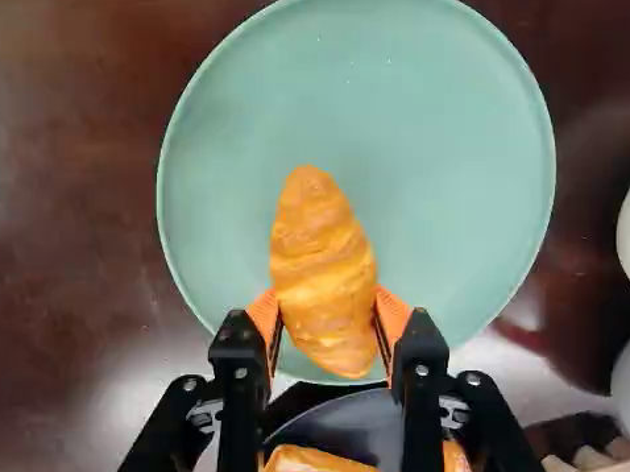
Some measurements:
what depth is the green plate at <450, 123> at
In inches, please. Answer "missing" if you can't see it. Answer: 7.8 inches
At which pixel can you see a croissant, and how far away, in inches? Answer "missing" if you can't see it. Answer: <315, 248>, 6.5 inches
